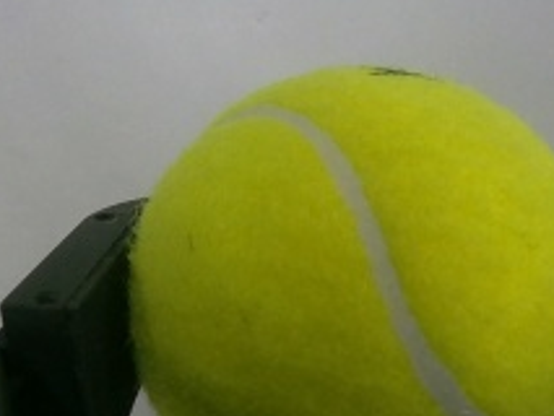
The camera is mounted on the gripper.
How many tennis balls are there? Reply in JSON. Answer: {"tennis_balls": 1}
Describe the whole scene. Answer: A fuzzy yellow-green tennis ball with a pale curved seam fills much of the view and runs off the right and bottom edges. A black gripper part is at the lower left, up against the ball. The background is a plain light grey surface.
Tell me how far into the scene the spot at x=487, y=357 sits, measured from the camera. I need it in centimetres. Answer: 6.1
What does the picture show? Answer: A close-up of a bright yellow-green tennis ball next to a black gripper finger, against a plain grey background.
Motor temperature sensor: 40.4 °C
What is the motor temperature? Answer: The motor temperature is 40.4 °C.
